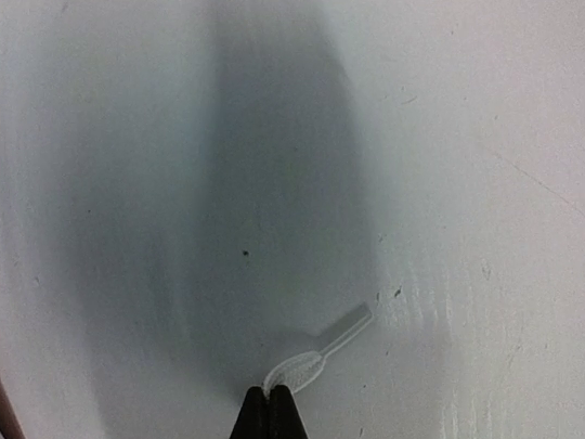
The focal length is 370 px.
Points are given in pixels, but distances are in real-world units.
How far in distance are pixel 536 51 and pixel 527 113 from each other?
0.95 inches

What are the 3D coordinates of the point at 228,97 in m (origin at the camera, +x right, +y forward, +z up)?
(-0.018, 0.100, 0.034)

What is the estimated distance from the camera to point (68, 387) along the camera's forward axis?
0.325 ft

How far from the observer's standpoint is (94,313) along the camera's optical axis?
0.10 metres

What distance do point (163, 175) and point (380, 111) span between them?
2.49 inches

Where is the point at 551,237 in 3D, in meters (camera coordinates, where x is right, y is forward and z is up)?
(0.078, 0.094, -0.006)

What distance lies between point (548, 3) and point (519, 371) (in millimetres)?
124

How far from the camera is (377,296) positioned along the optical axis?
9.6 centimetres

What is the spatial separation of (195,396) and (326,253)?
2.20 inches

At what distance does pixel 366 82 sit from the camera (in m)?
0.10

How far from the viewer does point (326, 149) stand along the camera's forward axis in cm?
9.8

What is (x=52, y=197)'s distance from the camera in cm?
10.2

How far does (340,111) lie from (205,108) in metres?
0.04

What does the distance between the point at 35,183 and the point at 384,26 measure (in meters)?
0.12

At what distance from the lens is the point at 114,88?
102mm

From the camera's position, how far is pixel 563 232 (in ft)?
0.31

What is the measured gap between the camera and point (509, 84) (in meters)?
0.10

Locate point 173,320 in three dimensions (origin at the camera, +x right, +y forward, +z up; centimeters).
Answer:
(-3.3, 9.8, -2.8)
